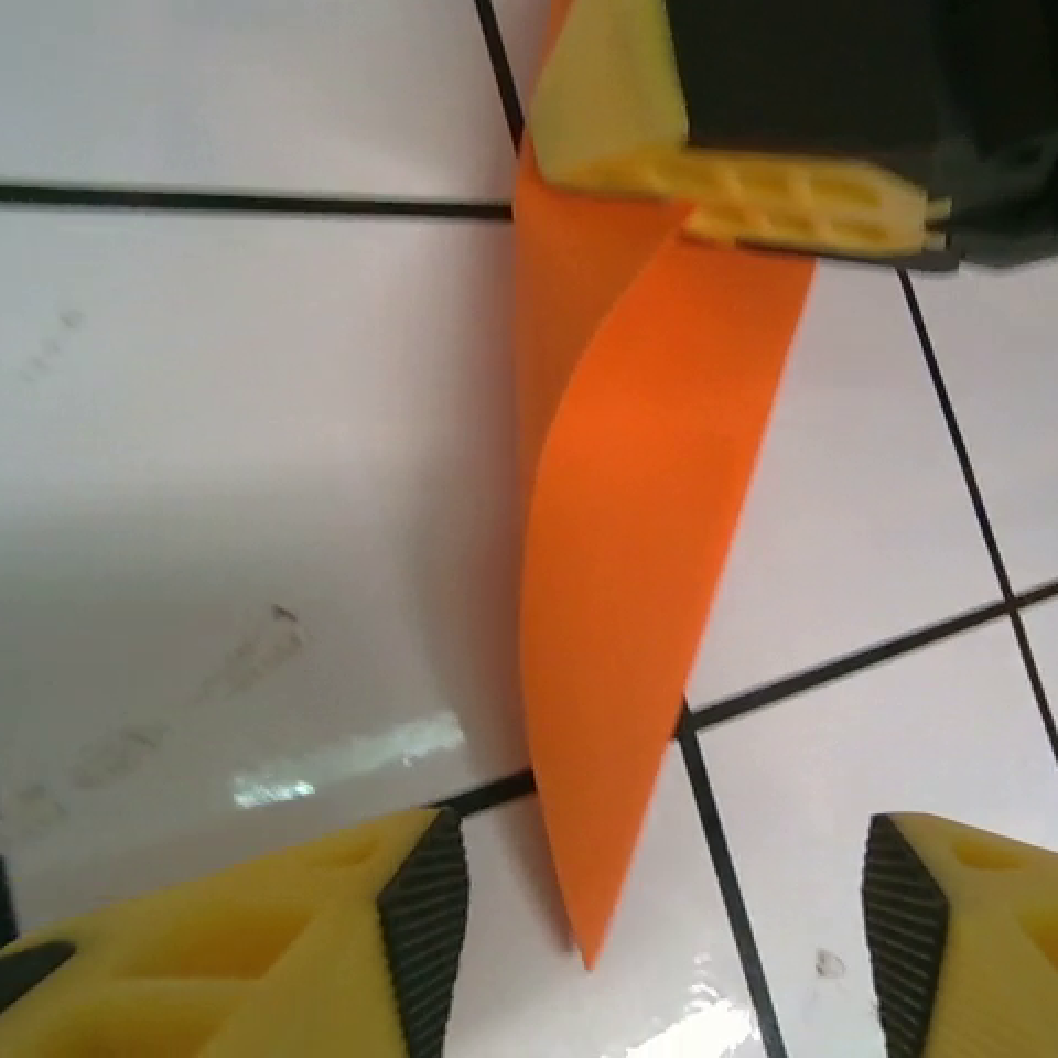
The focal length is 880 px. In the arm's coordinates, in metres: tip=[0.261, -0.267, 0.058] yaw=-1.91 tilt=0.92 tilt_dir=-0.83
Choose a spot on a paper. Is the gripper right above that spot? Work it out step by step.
Paper: pixel (624, 552)
Where the gripper would land: (495, 841)
Gap right in the image: about 0.018 m
Gap up in the image: about 0.048 m
Image right, in the arm's axes = (cos(yaw), sin(yaw)) = (cos(-1.91), sin(-1.91)) = (-0.333, -0.943)
Image up, in the arm's axes = (-sin(yaw), cos(yaw)) = (0.943, -0.333)
Move = gap right * image right + gap up * image up = 0.018 * (-0.333, -0.943) + 0.048 * (0.943, -0.333) = (0.039, -0.033) m
Target = tip + move = (0.261, -0.267) + (0.039, -0.033) = (0.300, -0.300) m
Distance to move = sqrt(0.039^2 + (-0.033)^2) = 0.051 m
Lined up (within 0.02 m)? 0.051 >= 0.02, so no
